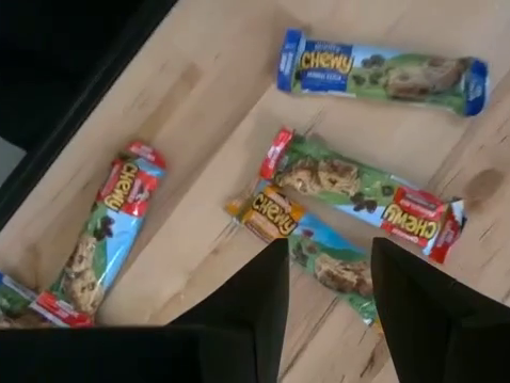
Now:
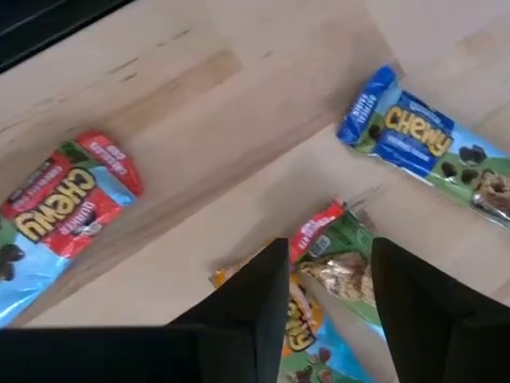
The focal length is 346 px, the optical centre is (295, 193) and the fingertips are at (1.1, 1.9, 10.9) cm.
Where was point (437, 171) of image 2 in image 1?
[350, 83]
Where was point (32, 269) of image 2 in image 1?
[120, 228]
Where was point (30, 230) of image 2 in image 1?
[113, 205]
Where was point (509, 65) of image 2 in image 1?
out of view
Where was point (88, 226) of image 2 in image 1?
[142, 194]
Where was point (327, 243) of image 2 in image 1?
[286, 159]
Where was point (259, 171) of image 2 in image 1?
[236, 129]
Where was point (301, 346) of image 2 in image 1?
[288, 231]
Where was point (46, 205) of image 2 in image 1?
[117, 188]
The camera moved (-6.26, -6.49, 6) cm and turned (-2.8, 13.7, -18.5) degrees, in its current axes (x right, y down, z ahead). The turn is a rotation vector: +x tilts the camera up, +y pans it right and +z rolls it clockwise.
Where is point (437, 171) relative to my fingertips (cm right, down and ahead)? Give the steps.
Match in image 1: (350, 83)
Lens distortion: small
With the camera's turn undone = (350, 83) rotated by (2.8, -13.7, 18.5) degrees = (303, 77)
Shift in x = 303 - 437 = -134 px
Pixels from centre = 303 - 295 = 8 px
Depth = (focal length · move right - pixels from centre · move ahead) / shift = (346 · (-6.26) - 8 · 6) / (-134) = (-2165.96 - 48) / (-134) = -2213.96 / (-134) = 16.5 cm
Right of the camera = (x - centre x) · depth / focal length = (437 - 295) · 16.5 / 346 = 6.8 cm
Down from the camera = (y - centre y) · depth / focal length = (171 - 193) · 16.5 / 346 = -1.0 cm
Offset = (right, down, depth) - fingertips = (6.8, -1.0, 16.5) - (1.1, 1.9, 10.9) = (5.7, -2.9, 5.6) cm
If I closed now, would that point be between the fingertips? no
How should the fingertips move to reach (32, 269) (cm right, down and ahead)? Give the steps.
Match in image 1: (120, 228)
Lens distortion: small
With the camera's turn undone = (120, 228) rotated by (2.8, -13.7, 18.5) degrees = (1, 134)
Shift in y = 134 - 269 = -135 px
Pixels from centre = 134 - 193 = -59 px
Depth = (focal length · move down - pixels from centre · move ahead) / shift = (346 · (-6.49) - (-59) · 6) / (-135) = (-2245.54 - (-354)) / (-135) = -1891.54 / (-135) = 14.0 cm
Right of the camera = (x - centre x) · depth / focal length = (32 - 295) · 14.0 / 346 = -10.6 cm
Down from the camera = (y - centre y) · depth / focal length = (269 - 193) · 14.0 / 346 = 3.1 cm
Offset = (right, down, depth) - fingertips = (-10.6, 3.1, 14.0) - (1.1, 1.9, 10.9) = (-11.7, 1.2, 3.1) cm
If I closed now, would that point be between the fingertips? no
